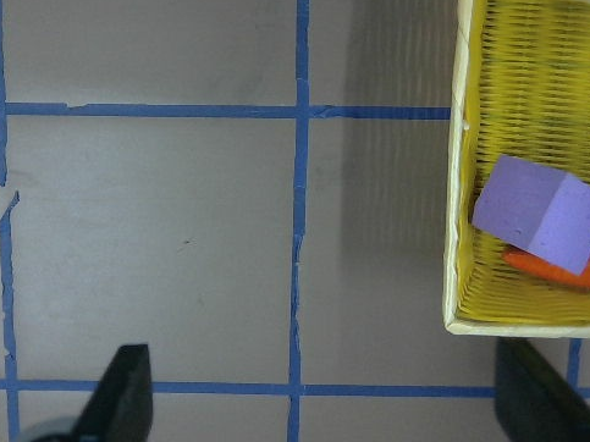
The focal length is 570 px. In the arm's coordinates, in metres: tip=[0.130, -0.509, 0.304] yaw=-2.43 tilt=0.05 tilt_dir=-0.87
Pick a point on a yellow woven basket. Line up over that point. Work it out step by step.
Yellow woven basket: at (561, 78)
Going straight down, the gripper lands at: (295, 199)
Offset right in the picture ≈ 0.210 m
Offset up in the picture ≈ 0.094 m
Picture right, in the arm's axes = (cos(yaw), sin(yaw)) = (cos(-2.43), sin(-2.43)) = (-0.757, -0.653)
Picture up, in the arm's axes = (-sin(yaw), cos(yaw)) = (0.653, -0.757)
Move = offset right × picture right + offset up × picture up = 0.210 × (-0.757, -0.653) + 0.094 × (0.653, -0.757) = (-0.098, -0.208) m
New position = tip + move = (0.130, -0.509) + (-0.098, -0.208) = (0.032, -0.717) m
Distance to move = √((-0.098)² + (-0.208)²) = 0.230 m
Lined up before the move (within 0.02 m)? 0.230 ≥ 0.02, so no
